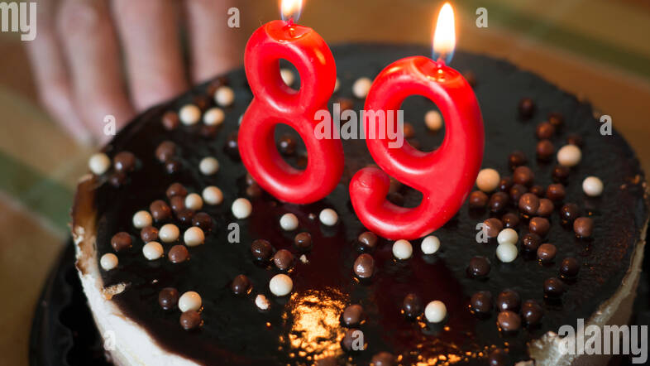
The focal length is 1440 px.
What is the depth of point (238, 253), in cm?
50.9
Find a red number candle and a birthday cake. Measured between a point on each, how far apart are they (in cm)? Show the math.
Red number candle: at (416, 164), depth: about 49.4 cm
Birthday cake: at (362, 297), depth: about 49.1 cm
Offset across the image: about 4.9 cm
Depth offset = 49.4 - 49.1 = 0.3 cm
Total distance = sqrt(offset across the image^2 + depth offset^2) = sqrt(4.9^2 + 0.3^2) = 4.9 cm
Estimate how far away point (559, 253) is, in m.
0.506
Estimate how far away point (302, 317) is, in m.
0.488
